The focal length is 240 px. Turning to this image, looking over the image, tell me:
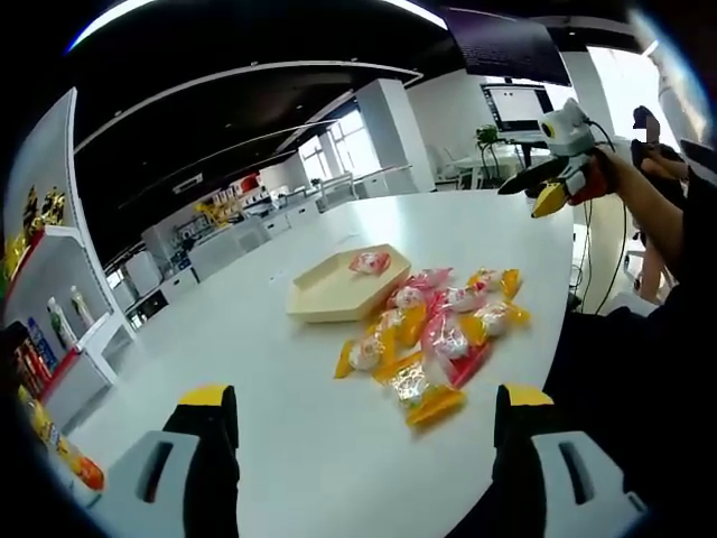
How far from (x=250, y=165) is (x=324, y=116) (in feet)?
7.964

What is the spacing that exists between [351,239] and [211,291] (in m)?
0.540

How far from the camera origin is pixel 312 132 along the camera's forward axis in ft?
16.962

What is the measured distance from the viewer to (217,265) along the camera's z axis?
1021 millimetres

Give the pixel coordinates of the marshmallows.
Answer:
(437, 336)

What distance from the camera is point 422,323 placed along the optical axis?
0.837 feet

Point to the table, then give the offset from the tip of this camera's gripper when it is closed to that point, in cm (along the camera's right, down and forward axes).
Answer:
(314, 448), offset (-4.2, 10.3, 3.6)

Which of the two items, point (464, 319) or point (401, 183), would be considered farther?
point (401, 183)

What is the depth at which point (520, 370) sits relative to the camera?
16.2cm

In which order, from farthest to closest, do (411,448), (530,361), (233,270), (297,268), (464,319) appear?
(233,270) > (297,268) > (464,319) > (530,361) > (411,448)

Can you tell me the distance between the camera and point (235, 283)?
68.6 cm

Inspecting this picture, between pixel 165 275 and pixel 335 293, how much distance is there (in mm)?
2581

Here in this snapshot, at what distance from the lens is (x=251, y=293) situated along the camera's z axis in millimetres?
547

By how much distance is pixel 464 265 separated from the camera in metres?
0.350

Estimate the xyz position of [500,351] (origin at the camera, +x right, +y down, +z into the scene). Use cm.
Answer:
(12.9, 7.5, 19.0)

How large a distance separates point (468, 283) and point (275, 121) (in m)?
5.327

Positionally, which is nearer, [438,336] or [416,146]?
[438,336]

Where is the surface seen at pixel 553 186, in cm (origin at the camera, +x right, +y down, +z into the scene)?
(22.3, -10.2, 19.9)

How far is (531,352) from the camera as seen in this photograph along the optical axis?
17.1 cm

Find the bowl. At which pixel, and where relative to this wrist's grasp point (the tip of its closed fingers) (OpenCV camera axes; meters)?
(336,287), offset (-0.048, -0.025, 0.286)
